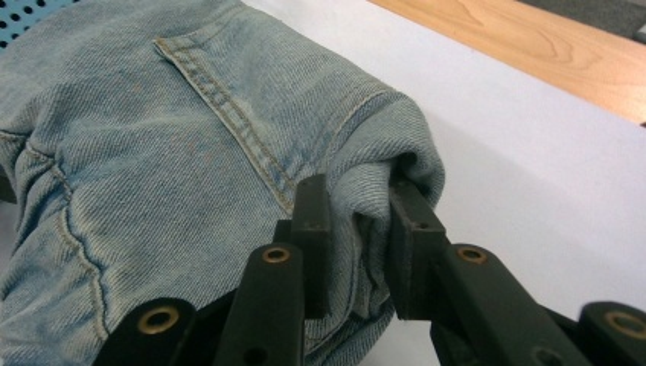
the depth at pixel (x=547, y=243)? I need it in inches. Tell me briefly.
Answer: About 7.4 in from the camera.
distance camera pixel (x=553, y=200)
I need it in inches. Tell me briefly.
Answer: Somewhere near 7.9 in.
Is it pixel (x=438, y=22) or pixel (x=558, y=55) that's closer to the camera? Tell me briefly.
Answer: Pixel (x=558, y=55), by the look of it.
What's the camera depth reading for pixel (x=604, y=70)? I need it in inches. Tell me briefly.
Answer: That's 10.3 in.
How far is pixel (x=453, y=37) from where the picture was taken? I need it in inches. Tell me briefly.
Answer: The depth is 12.0 in.
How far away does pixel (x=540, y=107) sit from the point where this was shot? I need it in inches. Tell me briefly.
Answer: About 9.1 in.
